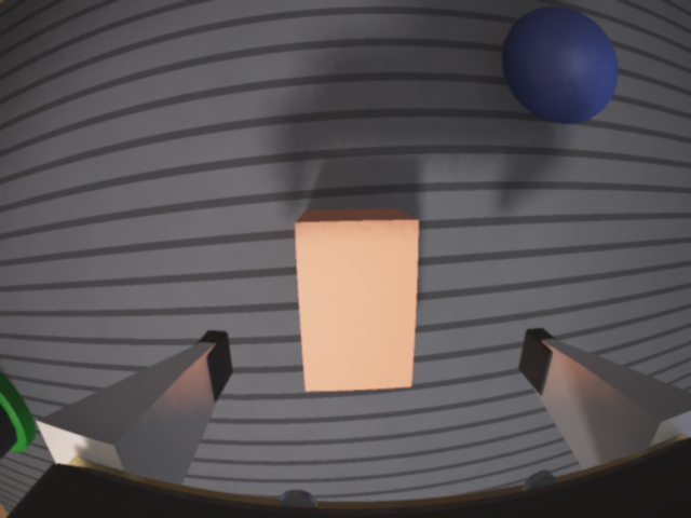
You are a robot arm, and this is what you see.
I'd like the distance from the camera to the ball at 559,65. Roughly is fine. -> 12cm
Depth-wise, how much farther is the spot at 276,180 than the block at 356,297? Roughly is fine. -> 4cm
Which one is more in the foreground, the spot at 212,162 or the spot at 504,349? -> The spot at 212,162
